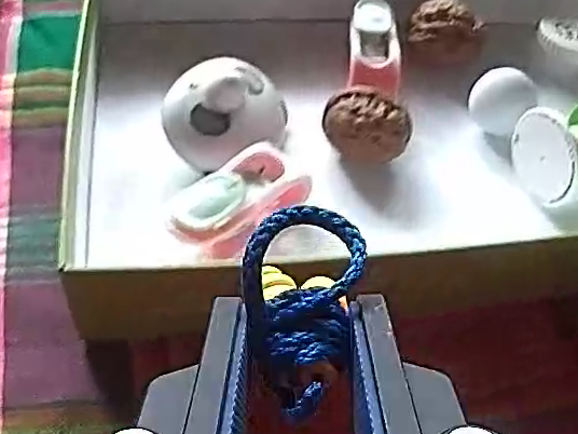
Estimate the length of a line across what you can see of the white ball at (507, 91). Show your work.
True span: about 2.6 cm
Edges: (478, 126), (524, 72)
Span in pixels = sqrt((524 - 478)^2 + (126 - 72)^2) = 71 px
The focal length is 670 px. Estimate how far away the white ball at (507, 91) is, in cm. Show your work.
Depth = focal length * true span / span in pixels = 670 * 2.6 / 71 = 24.5 cm
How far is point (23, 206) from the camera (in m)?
0.201
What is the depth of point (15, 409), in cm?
15.4
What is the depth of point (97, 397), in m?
0.161
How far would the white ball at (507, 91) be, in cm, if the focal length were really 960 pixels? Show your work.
Depth = focal length * true span / span in pixels = 960 * 2.6 / 71 = 35.2 cm
